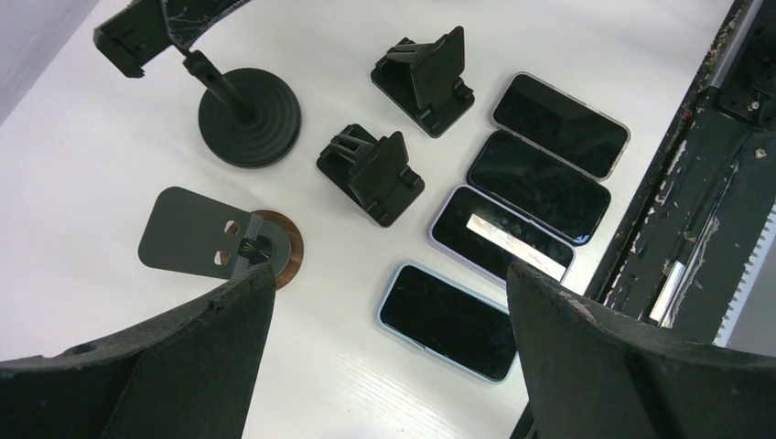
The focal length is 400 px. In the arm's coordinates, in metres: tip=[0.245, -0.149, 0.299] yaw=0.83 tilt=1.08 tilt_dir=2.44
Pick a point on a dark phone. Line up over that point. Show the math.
Dark phone: at (515, 173)
Spot straight below the gripper: (409, 288)
Offset right in the picture ~ 0.120 m
Offset up in the picture ~ 0.126 m
Picture right, in the arm's axes = (cos(yaw), sin(yaw)) = (cos(0.83), sin(0.83)) = (0.675, 0.738)
Picture up, in the arm's axes = (-sin(yaw), cos(yaw)) = (-0.738, 0.675)
Move = offset right * picture right + offset up * picture up = 0.120 * (0.675, 0.738) + 0.126 * (-0.738, 0.675) = (-0.012, 0.174) m
Goal = tip + move = (0.245, -0.149) + (-0.012, 0.174) = (0.233, 0.025) m
Distance to move = sqrt((-0.012)**2 + 0.174**2) = 0.174 m
Lined up before the move (within 0.02 m)? 0.174 >= 0.02, so no
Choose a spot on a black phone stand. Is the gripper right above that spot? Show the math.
Black phone stand: at (362, 162)
Spot straight below the gripper: (409, 288)
Offset right in the picture ~ -0.038 m
Offset up in the picture ~ 0.111 m
Picture right, in the arm's axes = (cos(yaw), sin(yaw)) = (cos(0.83), sin(0.83)) = (0.675, 0.738)
Picture up, in the arm's axes = (-sin(yaw), cos(yaw)) = (-0.738, 0.675)
Move = offset right * picture right + offset up * picture up = -0.038 * (0.675, 0.738) + 0.111 * (-0.738, 0.675) = (-0.108, 0.047) m
Goal = tip + move = (0.245, -0.149) + (-0.108, 0.047) = (0.137, -0.102) m
Distance to move = sqrt((-0.108)**2 + 0.047**2) = 0.118 m
Lined up (within 0.02 m)? 0.118 >= 0.02, so no
